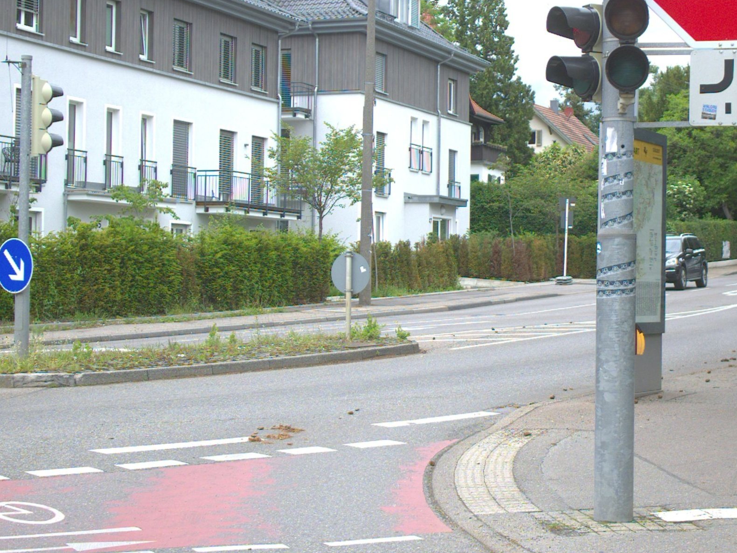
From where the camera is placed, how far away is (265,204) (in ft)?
164

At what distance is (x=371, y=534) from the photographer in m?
8.82

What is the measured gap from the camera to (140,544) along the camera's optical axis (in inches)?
327

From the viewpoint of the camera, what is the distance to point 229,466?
1135 cm

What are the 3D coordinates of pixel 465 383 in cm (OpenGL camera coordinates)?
(109, -119, -1799)

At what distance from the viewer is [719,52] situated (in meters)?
8.82

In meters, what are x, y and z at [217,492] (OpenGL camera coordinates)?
(-0.96, -1.36, -10.10)

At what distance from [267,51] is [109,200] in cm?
1167

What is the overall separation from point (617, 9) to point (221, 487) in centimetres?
392

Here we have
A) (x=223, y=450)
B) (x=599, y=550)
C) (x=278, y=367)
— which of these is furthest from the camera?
(x=278, y=367)

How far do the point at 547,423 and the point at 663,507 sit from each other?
434cm

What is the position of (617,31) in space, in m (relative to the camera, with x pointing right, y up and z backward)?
(1.38, 1.35, -8.88)

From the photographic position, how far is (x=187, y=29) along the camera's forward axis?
47.8 metres

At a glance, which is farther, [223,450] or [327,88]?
[327,88]

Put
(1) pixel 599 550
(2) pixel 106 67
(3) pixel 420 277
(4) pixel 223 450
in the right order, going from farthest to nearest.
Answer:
(3) pixel 420 277 → (2) pixel 106 67 → (4) pixel 223 450 → (1) pixel 599 550

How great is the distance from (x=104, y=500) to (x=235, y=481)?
3.66ft

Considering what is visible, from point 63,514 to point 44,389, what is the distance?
25.2 feet

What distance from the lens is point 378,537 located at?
28.7ft

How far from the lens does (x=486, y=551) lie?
27.2 feet

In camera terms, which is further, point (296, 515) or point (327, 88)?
point (327, 88)

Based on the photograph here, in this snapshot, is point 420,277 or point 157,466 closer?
point 157,466

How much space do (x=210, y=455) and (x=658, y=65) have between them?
4.82 m

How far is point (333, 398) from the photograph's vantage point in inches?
637
